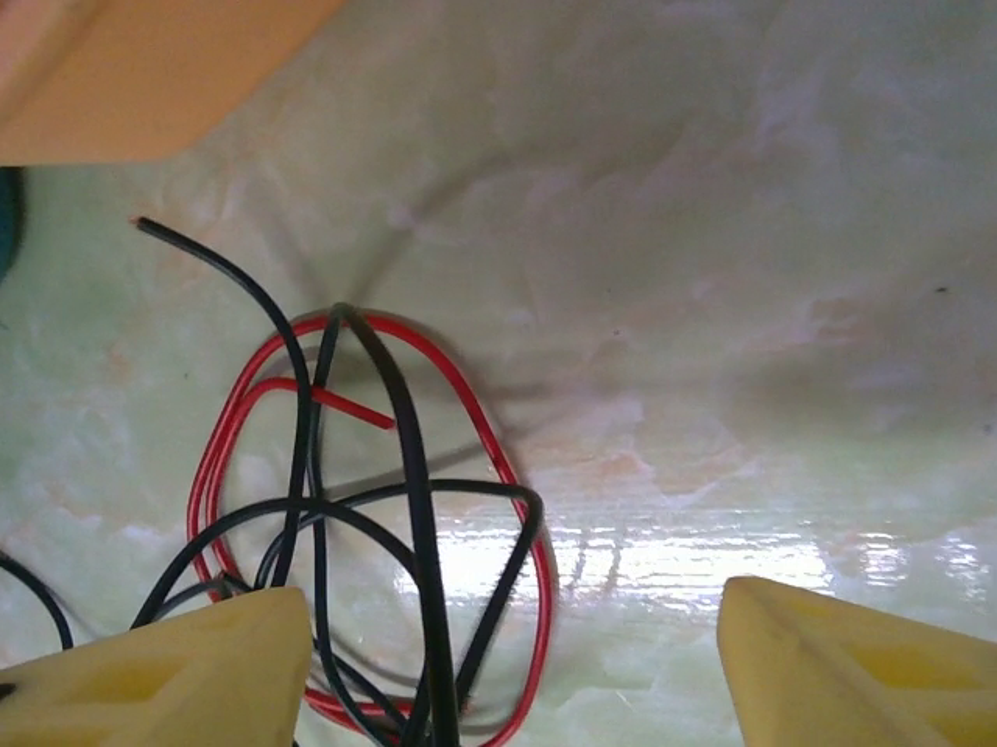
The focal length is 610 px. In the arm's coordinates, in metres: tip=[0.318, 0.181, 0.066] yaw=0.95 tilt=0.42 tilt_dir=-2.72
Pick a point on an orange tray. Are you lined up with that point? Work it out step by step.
Orange tray: at (140, 63)
Where the gripper would land: (592, 482)
Offset right in the image ≈ -0.064 m
Offset up in the image ≈ 0.086 m
Image right, in the arm's axes = (cos(yaw), sin(yaw)) = (cos(0.95), sin(0.95)) = (0.582, 0.813)
Image up, in the arm's axes = (-sin(yaw), cos(yaw)) = (-0.813, 0.582)
Move = offset right · image right + offset up · image up = -0.064 · (0.582, 0.813) + 0.086 · (-0.813, 0.582) = (-0.107, -0.002) m
New position = tip + move = (0.318, 0.181) + (-0.107, -0.002) = (0.211, 0.179) m
Distance to move = √((-0.107)² + (-0.002)²) = 0.107 m
Lined up (within 0.02 m)? 0.107 ≥ 0.02, so no
